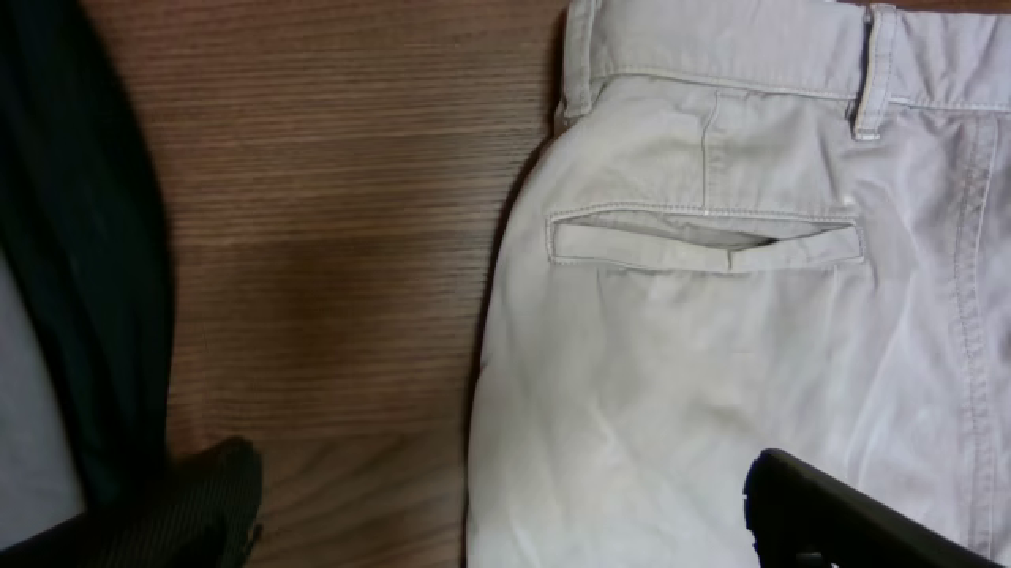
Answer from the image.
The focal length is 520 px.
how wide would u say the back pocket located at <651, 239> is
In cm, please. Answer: 2.4 cm.
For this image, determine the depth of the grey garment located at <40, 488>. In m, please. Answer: 0.184 m.
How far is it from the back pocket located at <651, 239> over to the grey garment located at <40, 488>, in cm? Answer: 25.2 cm.
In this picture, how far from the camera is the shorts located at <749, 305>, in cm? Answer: 22.9 cm.
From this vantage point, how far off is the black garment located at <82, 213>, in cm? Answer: 18.9 cm.
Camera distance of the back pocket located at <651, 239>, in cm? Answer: 21.9 cm.
